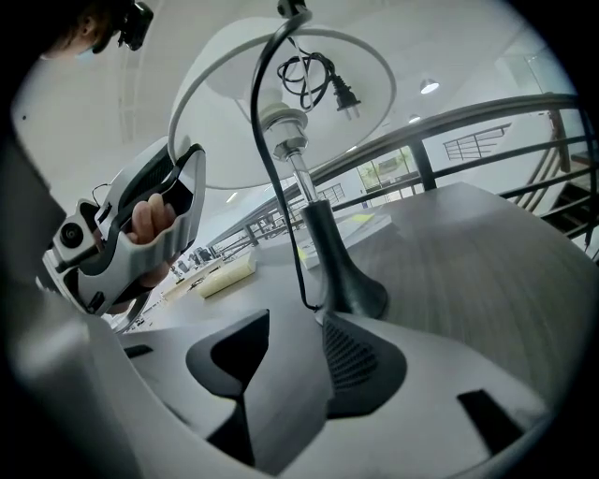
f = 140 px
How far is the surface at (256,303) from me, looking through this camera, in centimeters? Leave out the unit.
28.9
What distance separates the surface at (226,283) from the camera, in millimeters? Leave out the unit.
459
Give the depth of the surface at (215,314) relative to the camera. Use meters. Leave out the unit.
0.313
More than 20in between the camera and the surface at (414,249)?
nope
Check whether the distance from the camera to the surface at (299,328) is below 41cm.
yep
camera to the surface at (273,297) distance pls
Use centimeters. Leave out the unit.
28.6
